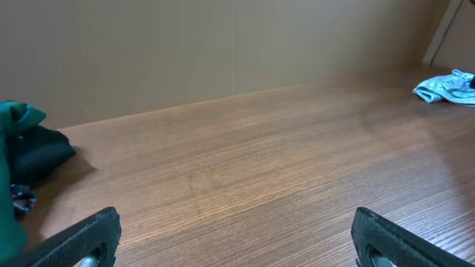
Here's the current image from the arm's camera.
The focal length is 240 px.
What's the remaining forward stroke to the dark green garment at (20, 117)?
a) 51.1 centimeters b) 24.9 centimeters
b)
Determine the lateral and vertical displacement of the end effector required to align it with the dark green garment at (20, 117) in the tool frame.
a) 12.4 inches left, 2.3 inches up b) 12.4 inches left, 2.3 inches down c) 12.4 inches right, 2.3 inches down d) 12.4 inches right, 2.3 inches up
b)
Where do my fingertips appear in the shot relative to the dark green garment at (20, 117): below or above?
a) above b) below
b)
